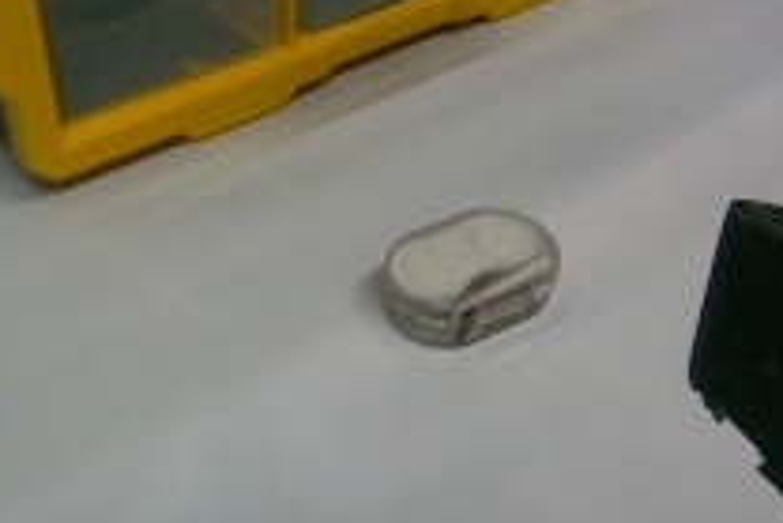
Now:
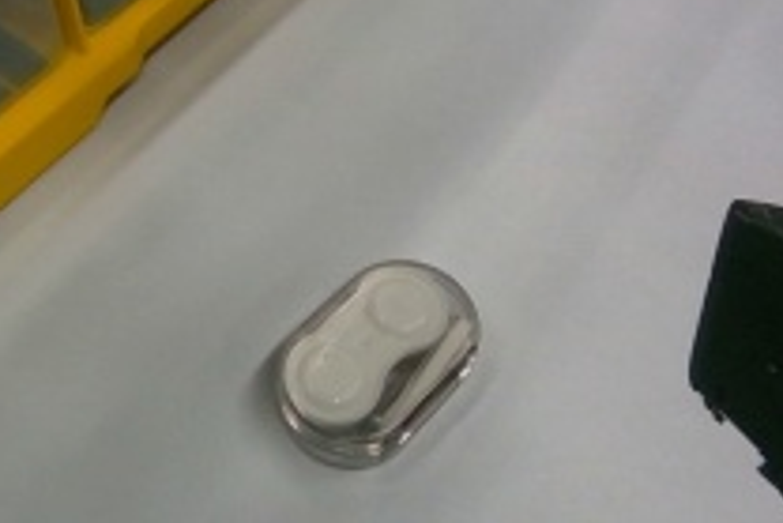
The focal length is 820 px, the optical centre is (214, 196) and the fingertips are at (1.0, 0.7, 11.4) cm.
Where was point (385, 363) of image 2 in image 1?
[475, 271]
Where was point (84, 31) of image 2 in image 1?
[294, 33]
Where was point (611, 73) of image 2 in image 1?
[730, 148]
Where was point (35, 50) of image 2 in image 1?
[254, 39]
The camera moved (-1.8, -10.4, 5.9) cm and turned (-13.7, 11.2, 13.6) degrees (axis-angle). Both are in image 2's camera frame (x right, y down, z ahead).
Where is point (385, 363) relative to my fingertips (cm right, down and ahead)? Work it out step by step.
In image 1: (475, 271)
Lens distortion: small
With the camera's turn undone = (475, 271) rotated by (13.7, -11.2, -13.6) degrees = (297, 33)
Disparity in y = 33 − 363 = -330 px
Pixels from centre = 33 − 196 = -163 px
Depth = (focal length × move down − pixels from centre × move ahead) / disparity = (820 × (-10.4) − (-163) × 5.9) / (-330) = (-8528 − (-961.7)) / (-330) = -7566.3 / (-330) = 22.9 cm
Right of the camera = (x − centre x) × depth / focal length = (385 − 214) × 22.9 / 820 = 4.8 cm
Down from the camera = (y − centre y) × depth / focal length = (363 − 196) × 22.9 / 820 = 4.7 cm
Offset = (right, down, depth) − fingertips = (4.8, 4.7, 22.9) − (1.0, 0.7, 11.4) = (3.8, 4.0, 11.5) cm
Between the fingers? no
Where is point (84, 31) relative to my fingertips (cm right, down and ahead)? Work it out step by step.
In image 1: (294, 33)
Lens distortion: small
With the camera's turn undone = (294, 33) rotated by (13.7, -11.2, -13.6) degrees = (65, -182)
Disparity in y = -182 − 31 = -213 px
Pixels from centre = -182 − 196 = -378 px
Depth = (focal length × move down − pixels from centre × move ahead) / disparity = (820 × (-10.4) − (-378) × 5.9) / (-213) = (-8528 − (-2230.2)) / (-213) = -6297.8 / (-213) = 29.6 cm
Right of the camera = (x − centre x) × depth / focal length = (84 − 214) × 29.6 / 820 = -4.7 cm
Down from the camera = (y − centre y) × depth / focal length = (31 − 196) × 29.6 / 820 = -6.0 cm
Offset = (right, down, depth) − fingertips = (-4.7, -6.0, 29.6) − (1.0, 0.7, 11.4) = (-5.7, -6.7, 18.2) cm
Between the fingers? no
